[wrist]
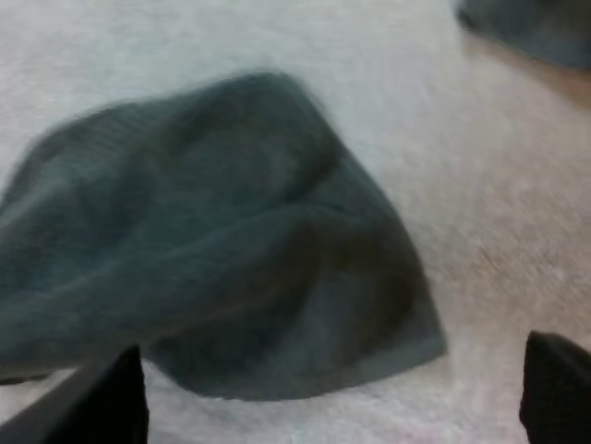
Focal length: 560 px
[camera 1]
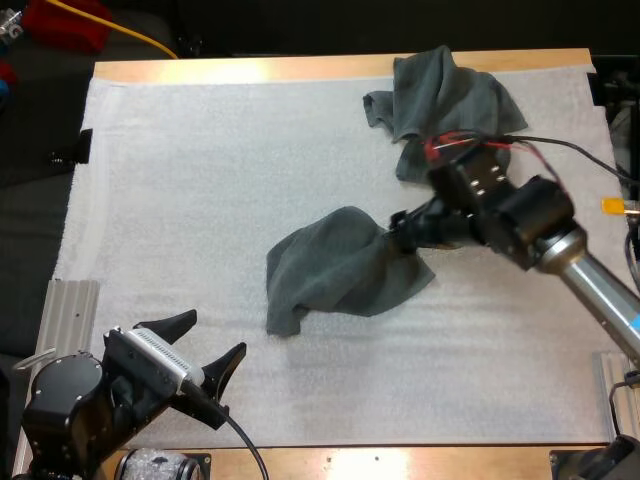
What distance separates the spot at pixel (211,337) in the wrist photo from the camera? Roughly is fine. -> about 0.32m
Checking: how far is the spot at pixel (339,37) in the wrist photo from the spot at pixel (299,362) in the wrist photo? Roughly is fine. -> about 0.19m
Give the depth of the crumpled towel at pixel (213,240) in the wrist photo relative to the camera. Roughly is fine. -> about 0.30m
